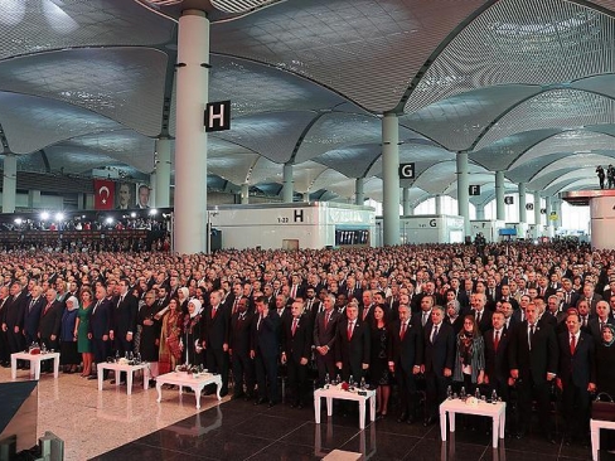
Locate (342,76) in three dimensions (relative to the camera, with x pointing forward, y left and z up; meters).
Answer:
(27.26, -1.86, 8.22)

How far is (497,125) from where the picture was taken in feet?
124

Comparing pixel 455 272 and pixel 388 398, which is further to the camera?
pixel 455 272

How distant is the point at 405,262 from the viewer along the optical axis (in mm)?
14853

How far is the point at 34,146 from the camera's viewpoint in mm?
40531

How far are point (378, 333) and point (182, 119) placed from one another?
45.3 ft

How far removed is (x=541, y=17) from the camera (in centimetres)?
2157

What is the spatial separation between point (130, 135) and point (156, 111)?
11.4 m

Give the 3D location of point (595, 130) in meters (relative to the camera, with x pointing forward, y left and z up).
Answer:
(42.57, -24.77, 8.63)

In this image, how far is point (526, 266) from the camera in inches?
518

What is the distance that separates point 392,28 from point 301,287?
52.5 ft

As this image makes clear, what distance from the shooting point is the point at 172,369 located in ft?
27.6

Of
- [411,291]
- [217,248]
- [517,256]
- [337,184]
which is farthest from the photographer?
[337,184]

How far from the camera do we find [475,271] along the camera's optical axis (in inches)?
482

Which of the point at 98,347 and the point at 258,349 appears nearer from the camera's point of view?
the point at 258,349

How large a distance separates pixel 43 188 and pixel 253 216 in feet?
111

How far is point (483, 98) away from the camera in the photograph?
3333cm

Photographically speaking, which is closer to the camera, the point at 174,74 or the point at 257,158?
the point at 174,74

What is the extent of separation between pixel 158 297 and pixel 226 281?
154cm

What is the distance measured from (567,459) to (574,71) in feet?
87.9

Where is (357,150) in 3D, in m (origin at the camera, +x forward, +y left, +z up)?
(52.18, -5.11, 8.17)

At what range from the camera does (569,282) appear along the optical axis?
898 cm

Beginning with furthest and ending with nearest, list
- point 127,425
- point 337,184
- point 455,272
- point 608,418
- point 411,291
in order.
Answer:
point 337,184 → point 455,272 → point 411,291 → point 127,425 → point 608,418
